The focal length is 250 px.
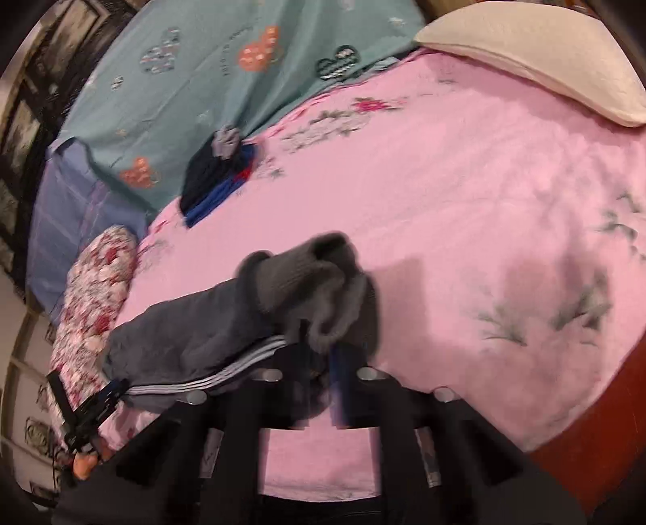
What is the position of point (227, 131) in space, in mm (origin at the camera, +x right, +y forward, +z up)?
(-213, 490, 309)

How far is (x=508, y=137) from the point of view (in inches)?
8.13

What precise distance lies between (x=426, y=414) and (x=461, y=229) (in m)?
0.155

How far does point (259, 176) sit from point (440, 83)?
463mm

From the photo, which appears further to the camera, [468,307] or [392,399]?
[468,307]

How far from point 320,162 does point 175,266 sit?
0.388 metres

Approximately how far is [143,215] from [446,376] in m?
0.999

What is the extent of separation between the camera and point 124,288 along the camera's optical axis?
658 millimetres

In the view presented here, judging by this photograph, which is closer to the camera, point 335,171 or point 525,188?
point 525,188

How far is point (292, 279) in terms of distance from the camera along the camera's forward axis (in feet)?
0.435

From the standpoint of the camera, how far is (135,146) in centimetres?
59.7

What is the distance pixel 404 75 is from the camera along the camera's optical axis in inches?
18.29

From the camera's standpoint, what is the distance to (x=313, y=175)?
1.225 feet

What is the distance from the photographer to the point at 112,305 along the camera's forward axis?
0.584 meters

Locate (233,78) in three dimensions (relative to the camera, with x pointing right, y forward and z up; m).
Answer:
(-0.249, 0.537, 0.538)

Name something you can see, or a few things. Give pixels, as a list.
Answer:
- bunched ribbed cuff [306,279]
- pants [194,322]

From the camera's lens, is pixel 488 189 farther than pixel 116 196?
No

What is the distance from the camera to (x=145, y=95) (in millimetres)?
491
